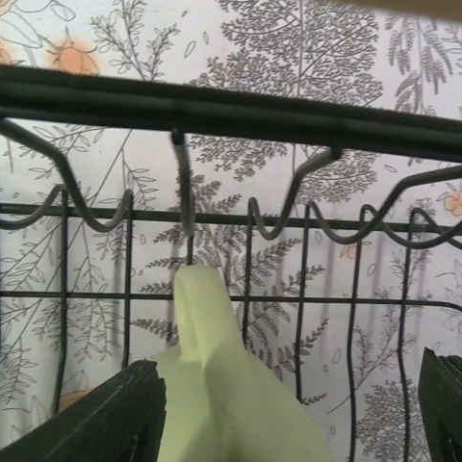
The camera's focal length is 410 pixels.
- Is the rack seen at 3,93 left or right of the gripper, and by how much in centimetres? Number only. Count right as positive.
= -4.0
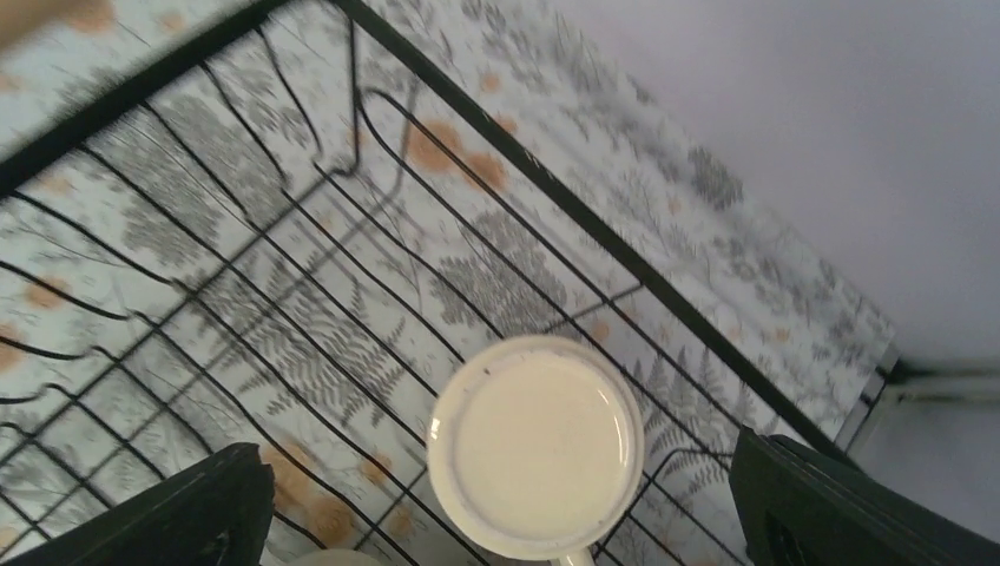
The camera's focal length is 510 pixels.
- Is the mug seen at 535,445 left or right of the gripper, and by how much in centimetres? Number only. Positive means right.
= 1.0
